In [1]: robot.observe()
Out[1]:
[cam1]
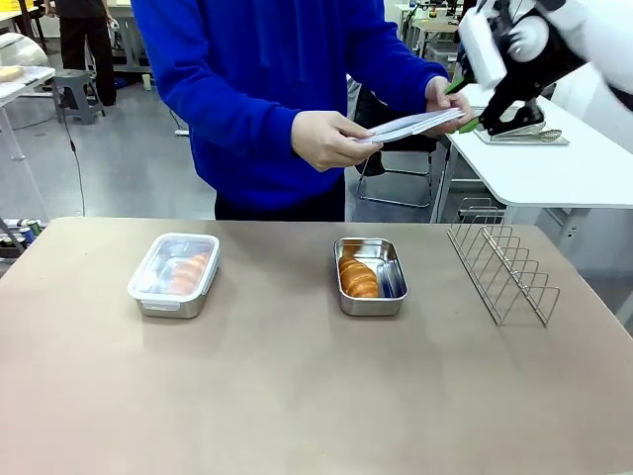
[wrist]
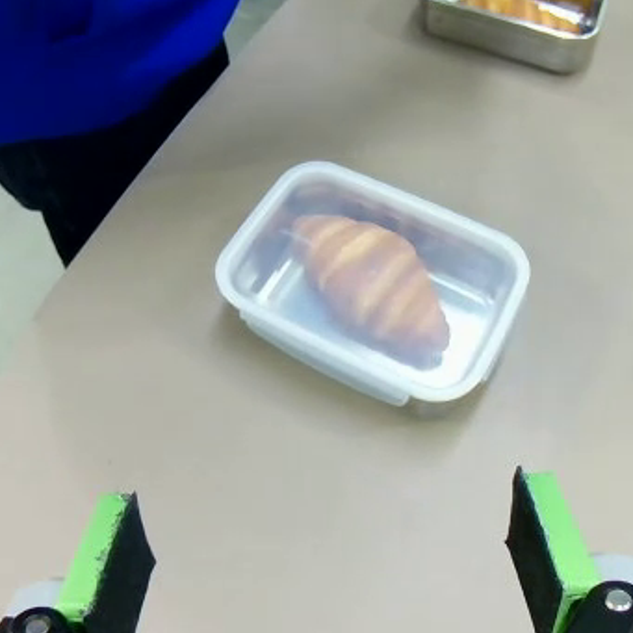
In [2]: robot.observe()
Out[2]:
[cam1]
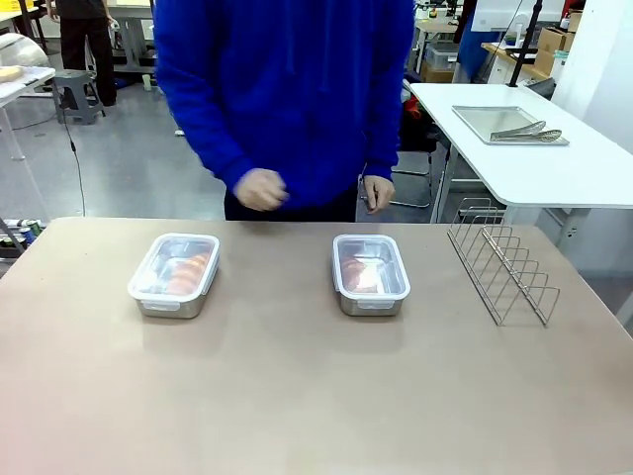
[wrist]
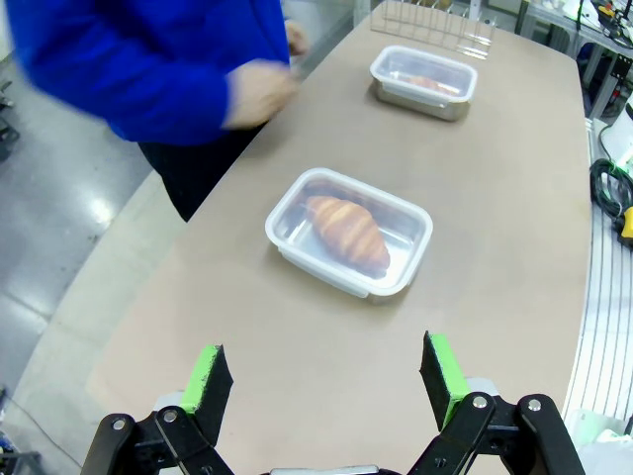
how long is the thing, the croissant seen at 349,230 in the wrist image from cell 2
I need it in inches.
5.1 in
